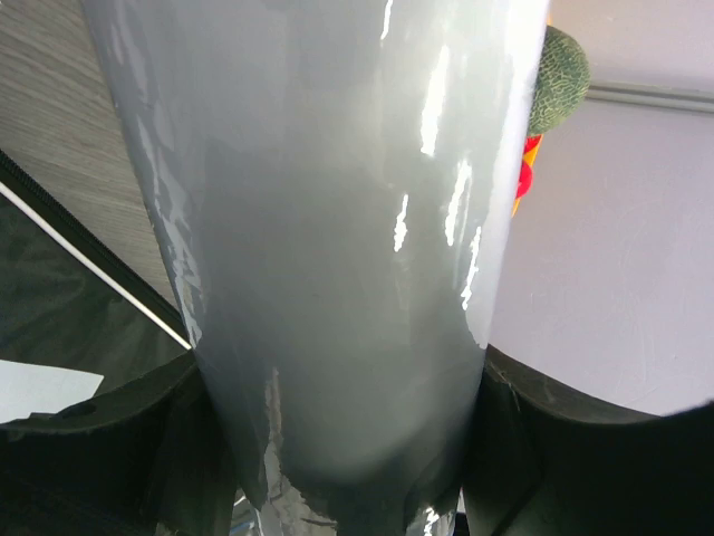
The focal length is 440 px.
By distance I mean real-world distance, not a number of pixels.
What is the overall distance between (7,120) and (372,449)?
21.4 cm

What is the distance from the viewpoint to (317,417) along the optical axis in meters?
0.076

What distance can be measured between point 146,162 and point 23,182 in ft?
0.568

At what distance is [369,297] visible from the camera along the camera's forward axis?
6.4 centimetres

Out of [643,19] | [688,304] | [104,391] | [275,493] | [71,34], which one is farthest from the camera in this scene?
[688,304]

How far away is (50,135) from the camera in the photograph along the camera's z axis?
0.671ft

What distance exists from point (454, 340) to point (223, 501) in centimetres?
6.9

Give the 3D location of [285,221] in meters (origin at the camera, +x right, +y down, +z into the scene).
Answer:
(-0.010, -0.006, 0.058)

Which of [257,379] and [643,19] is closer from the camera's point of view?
[257,379]

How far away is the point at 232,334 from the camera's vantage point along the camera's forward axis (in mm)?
71

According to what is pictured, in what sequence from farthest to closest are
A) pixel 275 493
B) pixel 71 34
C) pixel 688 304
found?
pixel 688 304
pixel 71 34
pixel 275 493

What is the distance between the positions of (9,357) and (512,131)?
0.241 metres

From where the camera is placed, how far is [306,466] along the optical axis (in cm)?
8.3

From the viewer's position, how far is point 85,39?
204 mm

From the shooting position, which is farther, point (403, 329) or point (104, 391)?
point (104, 391)

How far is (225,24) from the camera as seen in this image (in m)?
0.048

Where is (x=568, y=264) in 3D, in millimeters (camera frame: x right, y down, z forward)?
(402, -12, 835)

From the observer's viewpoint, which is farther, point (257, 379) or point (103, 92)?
point (103, 92)

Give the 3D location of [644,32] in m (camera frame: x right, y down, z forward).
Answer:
(0.444, -0.368, 0.672)

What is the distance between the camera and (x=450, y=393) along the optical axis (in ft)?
0.269

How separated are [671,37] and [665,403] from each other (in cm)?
58.8

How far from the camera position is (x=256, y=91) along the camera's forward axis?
50 mm

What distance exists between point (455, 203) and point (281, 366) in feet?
0.122
